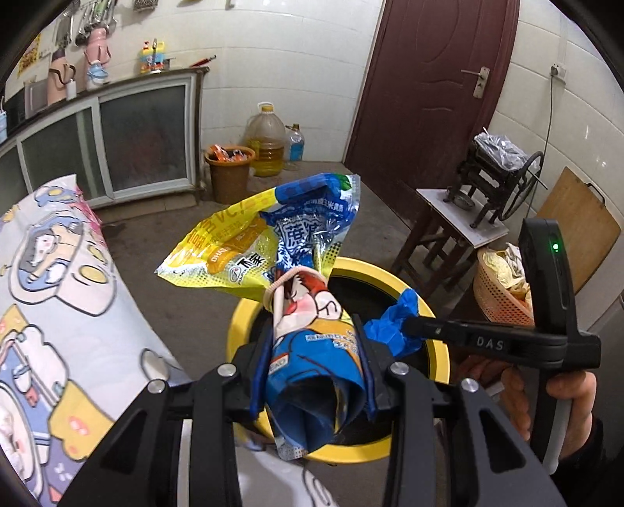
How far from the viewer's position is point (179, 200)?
1102mm

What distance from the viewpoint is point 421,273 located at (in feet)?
3.650

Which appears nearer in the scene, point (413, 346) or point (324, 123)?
point (413, 346)

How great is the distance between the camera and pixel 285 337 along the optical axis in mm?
90

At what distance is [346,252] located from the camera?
3.717 feet

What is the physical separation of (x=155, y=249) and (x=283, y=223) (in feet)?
3.379

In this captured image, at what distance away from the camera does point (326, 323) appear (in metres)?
0.094

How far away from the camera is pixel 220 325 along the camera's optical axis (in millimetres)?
753

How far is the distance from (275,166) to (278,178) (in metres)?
0.092

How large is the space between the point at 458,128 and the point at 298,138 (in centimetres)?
105.8

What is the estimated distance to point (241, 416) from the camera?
0.204 ft

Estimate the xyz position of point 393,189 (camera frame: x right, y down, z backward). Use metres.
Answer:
(0.544, -0.504, -1.478)

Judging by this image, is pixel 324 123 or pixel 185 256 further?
pixel 324 123

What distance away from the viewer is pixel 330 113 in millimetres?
1585

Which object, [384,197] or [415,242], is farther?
[384,197]

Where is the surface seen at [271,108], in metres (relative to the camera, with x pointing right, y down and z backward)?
(-0.258, -1.003, -1.277)

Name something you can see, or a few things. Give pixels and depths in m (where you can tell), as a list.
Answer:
- bin (339,265)
- tablecloth (59,312)
- snack bags (273,250): 0.141 m

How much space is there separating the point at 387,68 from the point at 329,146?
82.6cm
